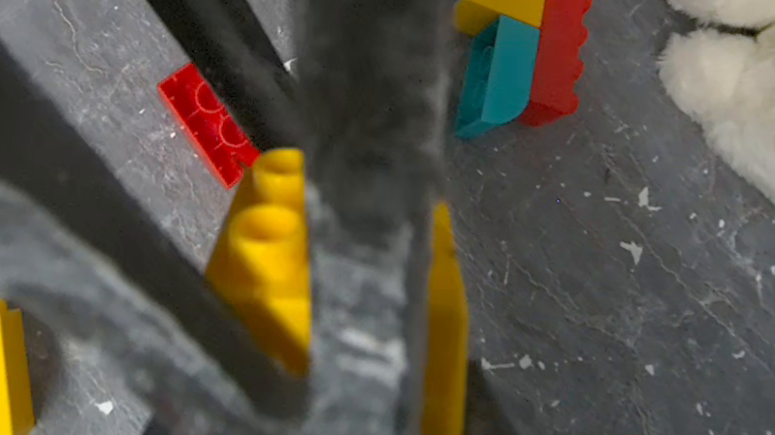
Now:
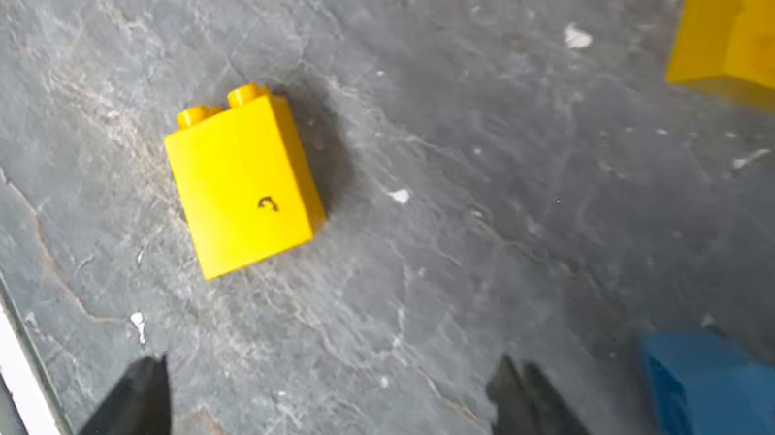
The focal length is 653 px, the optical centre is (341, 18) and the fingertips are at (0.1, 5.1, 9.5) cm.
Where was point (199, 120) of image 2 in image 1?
out of view
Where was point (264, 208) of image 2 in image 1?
out of view
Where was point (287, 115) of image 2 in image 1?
[17, 327]
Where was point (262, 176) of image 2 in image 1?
out of view
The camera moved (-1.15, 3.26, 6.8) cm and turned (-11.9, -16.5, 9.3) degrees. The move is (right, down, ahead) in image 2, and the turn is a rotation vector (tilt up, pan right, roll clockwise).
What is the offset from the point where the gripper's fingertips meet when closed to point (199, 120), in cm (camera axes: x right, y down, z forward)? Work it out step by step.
In image 1: out of view, so can't triangulate
Depth by eye ~ 17.8 cm
Right of the camera ~ -3.9 cm
Down from the camera ~ 2.6 cm
From the fingertips = (right, down, depth) - fingertips = (-3.9, 2.6, 17.8) - (0.1, 5.1, 9.5) = (-4.0, -2.5, 8.3) cm
Between the fingers? no
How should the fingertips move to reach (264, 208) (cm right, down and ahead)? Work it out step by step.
In image 1: out of view, so can't triangulate
Depth by eye ~ 17.1 cm
Right of the camera ~ -2.0 cm
Down from the camera ~ 4.7 cm
From the fingertips = (right, down, depth) - fingertips = (-2.0, 4.7, 17.1) - (0.1, 5.1, 9.5) = (-2.1, -0.4, 7.6) cm
Between the fingers? no
